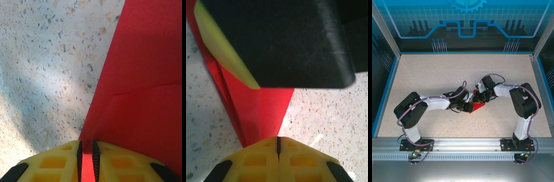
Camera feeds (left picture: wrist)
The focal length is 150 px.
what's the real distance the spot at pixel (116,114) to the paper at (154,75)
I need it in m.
0.026 meters
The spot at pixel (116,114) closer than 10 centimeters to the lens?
Yep
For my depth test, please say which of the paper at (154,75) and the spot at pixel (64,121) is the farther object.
The spot at pixel (64,121)
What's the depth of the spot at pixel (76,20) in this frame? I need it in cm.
7.8 centimeters
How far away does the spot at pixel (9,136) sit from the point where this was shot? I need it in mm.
196 millimeters
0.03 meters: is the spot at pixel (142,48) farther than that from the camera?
Yep
